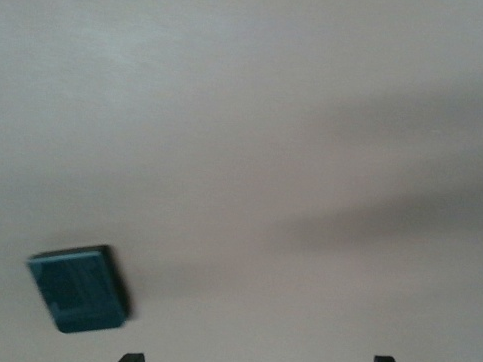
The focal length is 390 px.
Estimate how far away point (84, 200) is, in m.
0.345
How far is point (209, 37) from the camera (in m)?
0.292
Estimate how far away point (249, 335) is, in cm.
39.4
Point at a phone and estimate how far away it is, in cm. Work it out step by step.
Location: (77, 288)
Endpoints: (66, 250), (100, 329)
Span in the image = sqrt((100 - 66)^2 + (329 - 250)^2) = 86 px
Physical span ≈ 8.5 cm
Depth = focal length * physical span / span in the image = 390 * 8.5 / 86 = 38.5 cm
